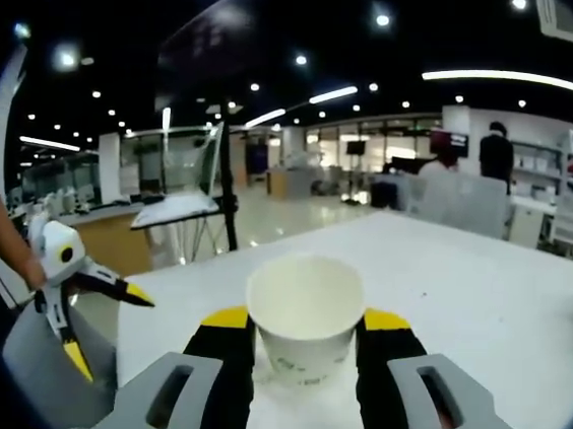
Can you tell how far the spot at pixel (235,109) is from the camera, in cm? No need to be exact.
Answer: Roughly 526 centimetres.
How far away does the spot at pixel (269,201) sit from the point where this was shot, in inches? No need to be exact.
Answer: Roughly 222 inches.
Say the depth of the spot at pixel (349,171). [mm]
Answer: Roughly 5453 millimetres.
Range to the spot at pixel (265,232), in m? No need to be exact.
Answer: Roughly 3.35 metres.
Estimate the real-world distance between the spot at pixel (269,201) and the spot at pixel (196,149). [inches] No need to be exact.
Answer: Roughly 118 inches.
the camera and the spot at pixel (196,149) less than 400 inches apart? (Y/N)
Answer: Y.
